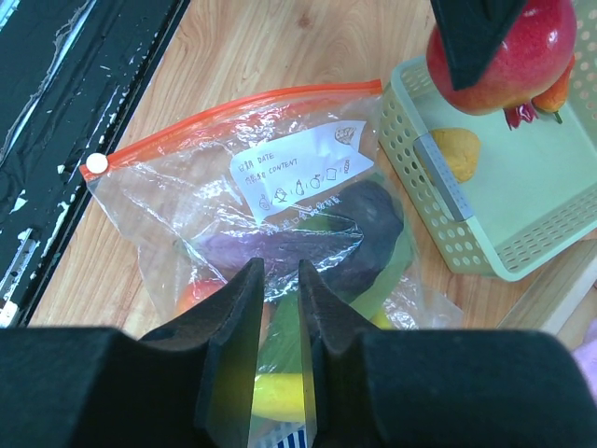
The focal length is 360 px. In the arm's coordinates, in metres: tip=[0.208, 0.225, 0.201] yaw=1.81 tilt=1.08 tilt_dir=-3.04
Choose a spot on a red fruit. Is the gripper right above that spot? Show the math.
Red fruit: at (535, 51)
Where the gripper would land: (236, 282)
Offset right in the image ~ 0.129 m
Offset up in the image ~ 0.112 m
Image right, in the arm's axes = (cos(yaw), sin(yaw)) = (cos(1.81), sin(1.81)) = (-0.237, 0.972)
Image up, in the arm's axes = (-sin(yaw), cos(yaw)) = (-0.972, -0.237)
Move = offset right * image right + offset up * image up = 0.129 * (-0.237, 0.972) + 0.112 * (-0.972, -0.237) = (-0.139, 0.099) m
New position = tip + move = (0.208, 0.225) + (-0.139, 0.099) = (0.069, 0.324) m
Distance to move = sqrt((-0.139)**2 + 0.099**2) = 0.171 m
Lined up (within 0.02 m)? 0.171 >= 0.02, so no
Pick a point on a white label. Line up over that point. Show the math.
White label: at (286, 170)
Where the gripper would land: (236, 282)
Offset right in the image ~ 0.027 m
Offset up in the image ~ 0.081 m
Image right, in the arm's axes = (cos(yaw), sin(yaw)) = (cos(1.81), sin(1.81)) = (-0.237, 0.972)
Image up, in the arm's axes = (-sin(yaw), cos(yaw)) = (-0.972, -0.237)
Move = offset right * image right + offset up * image up = 0.027 * (-0.237, 0.972) + 0.081 * (-0.972, -0.237) = (-0.085, 0.007) m
New position = tip + move = (0.208, 0.225) + (-0.085, 0.007) = (0.123, 0.232) m
Distance to move = sqrt((-0.085)**2 + 0.007**2) = 0.085 m
Lined up before moving (within 0.02 m)? 0.085 >= 0.02, so no
